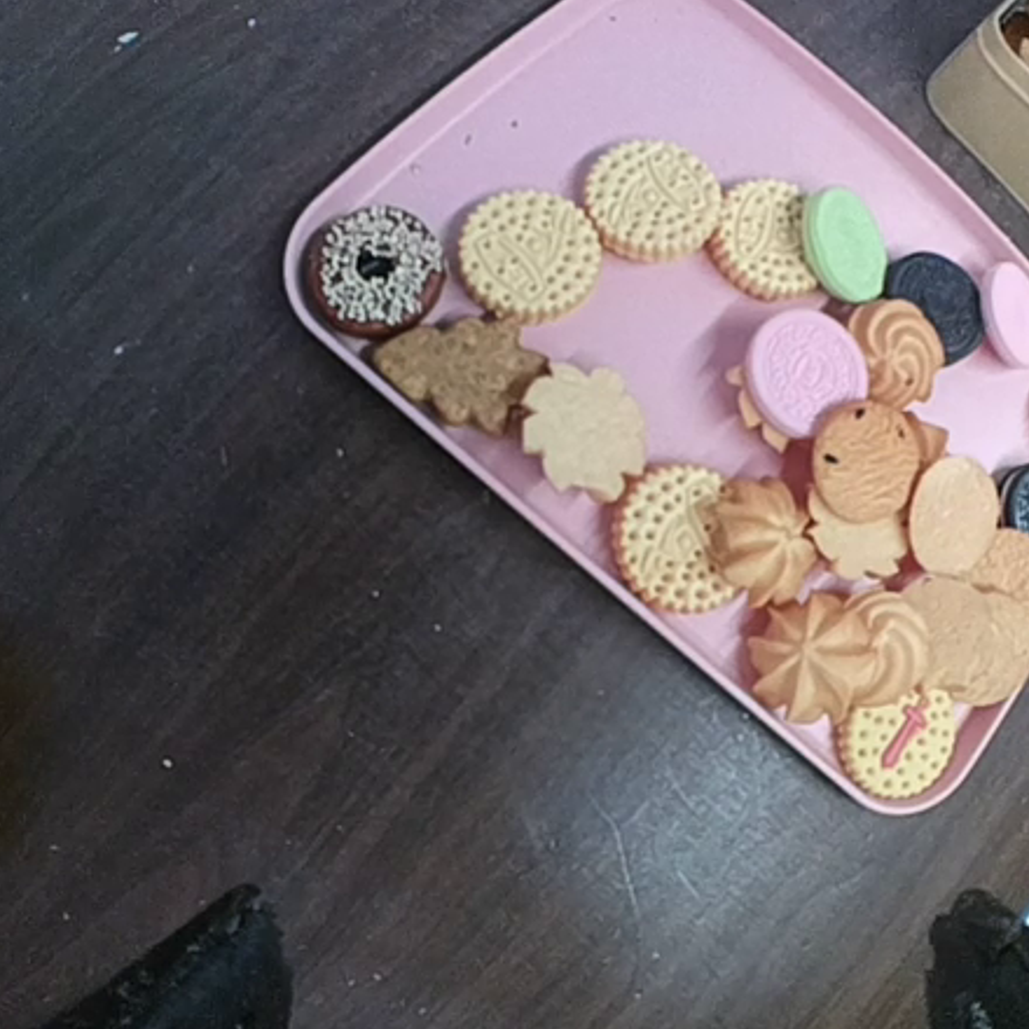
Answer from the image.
Give me the width of the tan cookie @ (529, 246), please. Use cm. Just the number.
Answer: 4.6
Please report the distance between the lens and the tan cookie @ (529, 246). Use cm. Just the number.
Answer: 24.7
What's the depth to the pink tray in cm? Just the number.
Answer: 27.3
Find the depth of the black cookie @ (924, 279). Use cm. Just the number.
Answer: 27.3
